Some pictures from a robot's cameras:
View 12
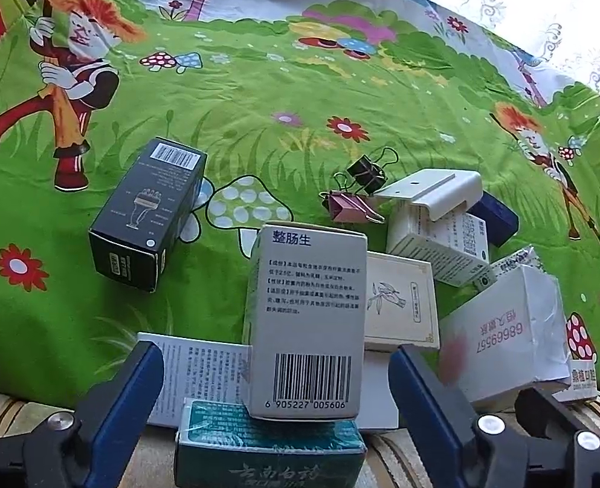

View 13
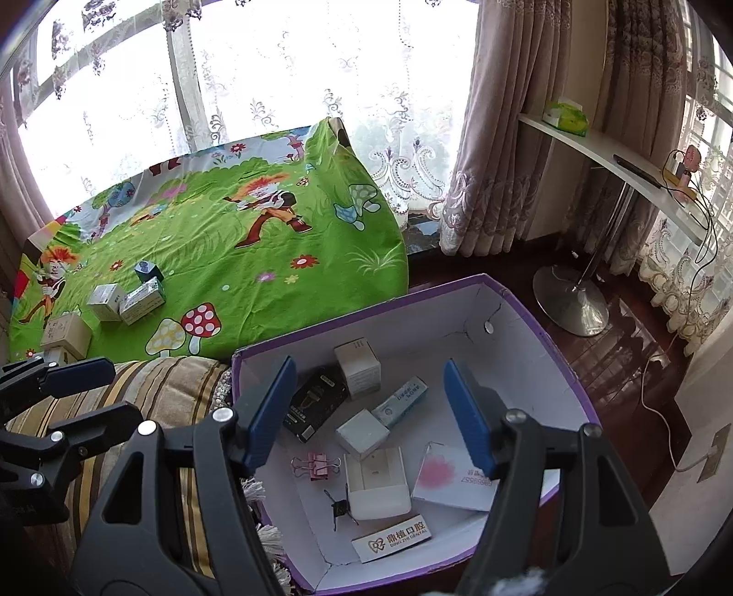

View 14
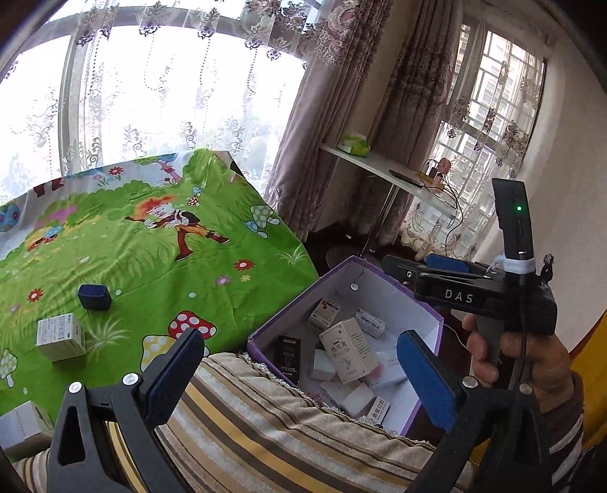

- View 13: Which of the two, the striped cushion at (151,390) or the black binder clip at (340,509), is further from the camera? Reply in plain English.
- The black binder clip is the farther one.
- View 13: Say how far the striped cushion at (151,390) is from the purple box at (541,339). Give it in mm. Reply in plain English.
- Looks like 376mm.
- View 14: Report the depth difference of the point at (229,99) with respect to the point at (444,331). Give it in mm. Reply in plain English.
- Just about -507mm.
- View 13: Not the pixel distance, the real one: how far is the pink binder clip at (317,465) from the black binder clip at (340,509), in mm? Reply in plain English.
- Looks like 58mm.
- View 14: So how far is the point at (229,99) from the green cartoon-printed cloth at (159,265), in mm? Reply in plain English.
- It's about 726mm.
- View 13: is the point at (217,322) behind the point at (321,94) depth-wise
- no
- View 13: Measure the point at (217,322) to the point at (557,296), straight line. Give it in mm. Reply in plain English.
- I'd say 1278mm.
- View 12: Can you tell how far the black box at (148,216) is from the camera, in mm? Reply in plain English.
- Roughly 181mm.
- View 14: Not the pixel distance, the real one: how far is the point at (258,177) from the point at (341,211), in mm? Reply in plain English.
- Roughly 814mm.
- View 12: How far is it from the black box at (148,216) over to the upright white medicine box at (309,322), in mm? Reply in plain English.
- The distance is about 106mm.
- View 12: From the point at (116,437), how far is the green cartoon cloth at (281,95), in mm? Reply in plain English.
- My estimate is 330mm.
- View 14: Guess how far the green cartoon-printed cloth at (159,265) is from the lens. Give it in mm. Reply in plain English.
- Close to 339mm.
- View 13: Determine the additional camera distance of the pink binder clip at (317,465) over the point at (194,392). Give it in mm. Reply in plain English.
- 69mm more distance.
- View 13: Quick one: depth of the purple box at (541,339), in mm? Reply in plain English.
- Its depth is about 260mm.
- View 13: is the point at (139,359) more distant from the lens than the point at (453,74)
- no
